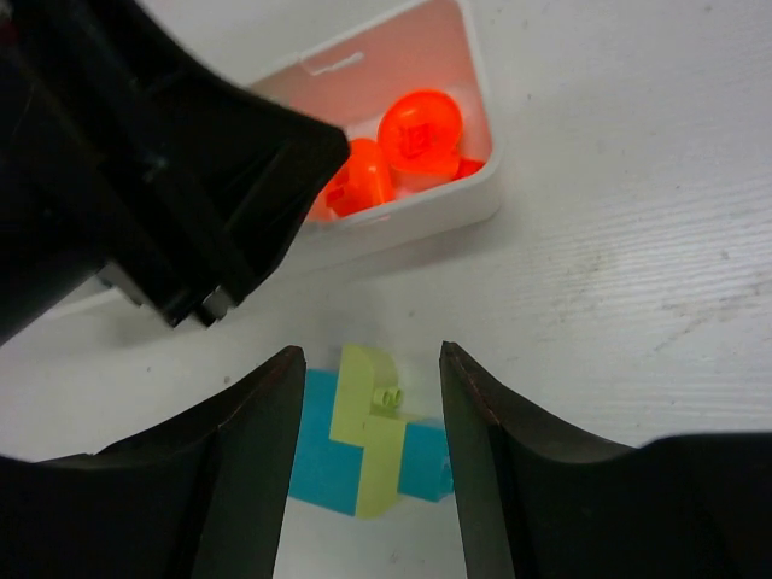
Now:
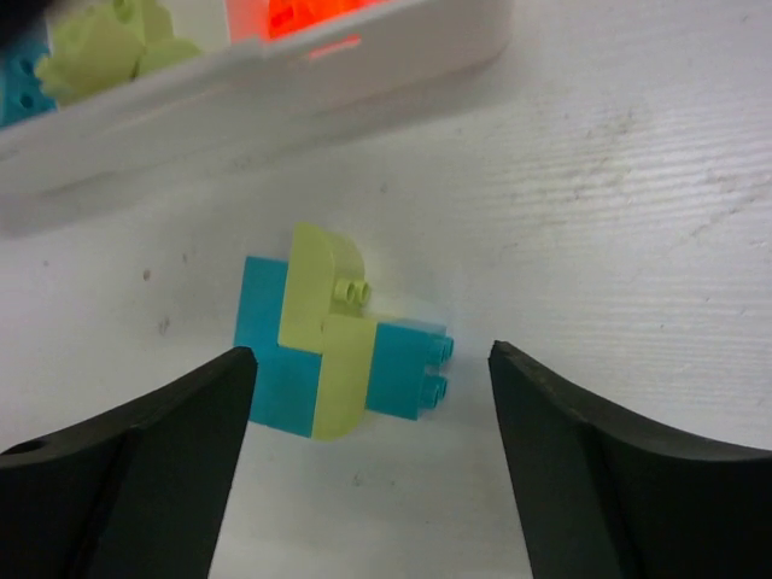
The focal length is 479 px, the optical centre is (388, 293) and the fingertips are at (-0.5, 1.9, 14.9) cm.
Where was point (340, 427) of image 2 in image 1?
[378, 508]
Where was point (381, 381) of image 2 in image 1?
[409, 470]
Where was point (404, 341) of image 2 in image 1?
[427, 437]
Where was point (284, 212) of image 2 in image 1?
[335, 333]
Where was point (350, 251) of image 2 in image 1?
[386, 364]
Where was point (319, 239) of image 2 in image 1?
[361, 357]
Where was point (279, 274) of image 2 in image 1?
[331, 384]
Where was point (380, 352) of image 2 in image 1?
[408, 446]
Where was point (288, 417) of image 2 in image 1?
[339, 500]
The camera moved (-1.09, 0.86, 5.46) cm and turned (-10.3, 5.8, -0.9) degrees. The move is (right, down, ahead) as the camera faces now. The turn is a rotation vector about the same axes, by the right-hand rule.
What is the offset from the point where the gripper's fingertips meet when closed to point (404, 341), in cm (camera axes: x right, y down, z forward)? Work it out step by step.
Match in image 1: (427, 437)
Lens distortion: small
Without the rotation = (427, 437) rotated by (10.3, -5.8, 0.9) degrees = (376, 347)
Shift in x = 376 - 404 = -28 px
Pixels from centre = 376 - 388 = -12 px
Depth = (focal length × move right - pixels from centre × move ahead) / shift = (479 × (-1.09) - (-12) × 5.46) / (-28) = (-522.11 - (-65.52)) / (-28) = -456.59 / (-28) = 16.3 cm
Right of the camera = (x - centre x) × depth / focal length = (404 - 388) × 16.3 / 479 = 0.5 cm
Down from the camera = (y - centre y) × depth / focal length = (341 - 293) × 16.3 / 479 = 1.6 cm
From the fingertips = (right, down, depth) - fingertips = (0.5, 1.6, 16.3) - (-0.5, 1.9, 14.9) = (1.0, -0.3, 1.4) cm
Between the fingers? maybe
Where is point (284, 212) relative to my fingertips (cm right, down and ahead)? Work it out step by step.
Match in image 1: (335, 333)
Lens distortion: small
Without the rotation = (335, 333) rotated by (10.3, -5.8, 0.9) degrees = (285, 245)
Shift in y = 245 - 212 = 33 px
Pixels from centre = 245 - 293 = -48 px
Depth = (focal length × move down - pixels from centre × move ahead) / shift = (479 × 0.86 - (-48) × 5.46) / 33 = (411.94 - (-262.08)) / 33 = 674.02 / 33 = 20.4 cm
Right of the camera = (x - centre x) × depth / focal length = (284 - 388) × 20.4 / 479 = -4.4 cm
Down from the camera = (y - centre y) × depth / focal length = (212 - 293) × 20.4 / 479 = -3.4 cm
From the fingertips = (right, down, depth) - fingertips = (-4.4, -3.4, 20.4) - (-0.5, 1.9, 14.9) = (-3.9, -5.3, 5.5) cm
Between the fingers? no
